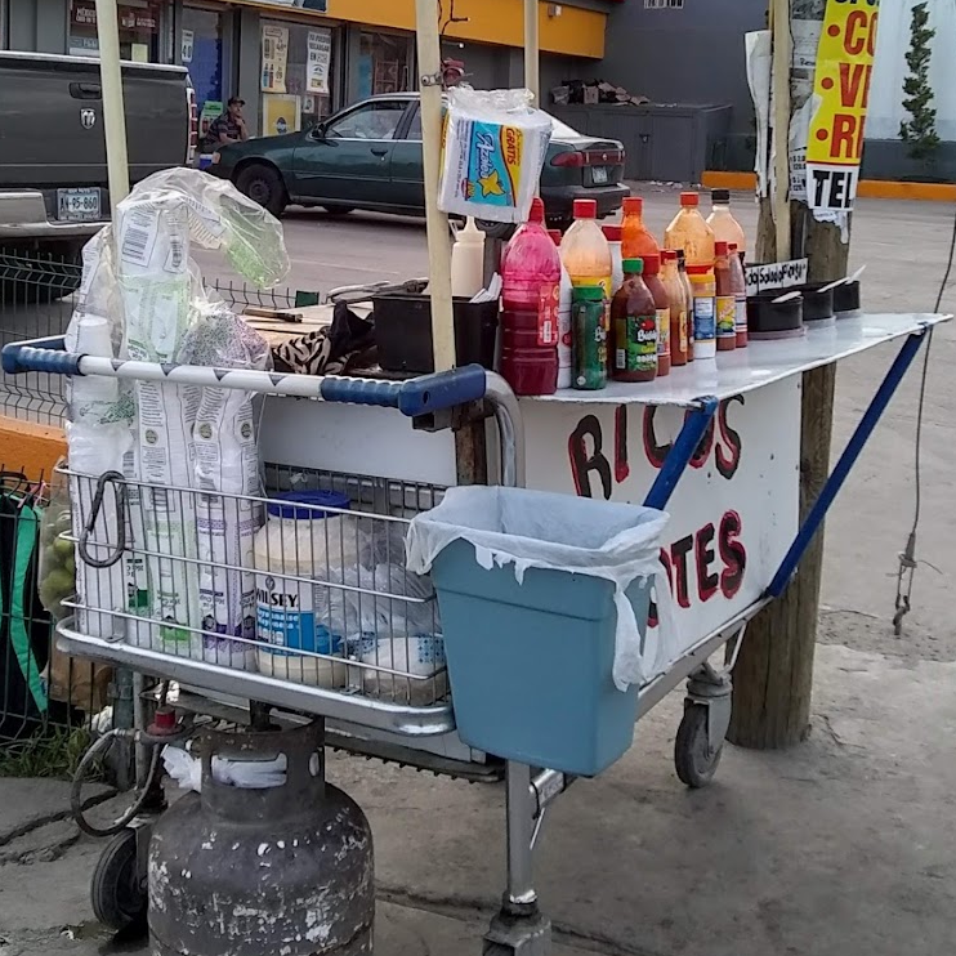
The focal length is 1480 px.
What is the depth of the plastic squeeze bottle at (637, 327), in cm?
305.9
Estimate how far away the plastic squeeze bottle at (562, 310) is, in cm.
296.5
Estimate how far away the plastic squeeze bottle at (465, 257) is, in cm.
325.4
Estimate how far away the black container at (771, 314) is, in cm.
367.6
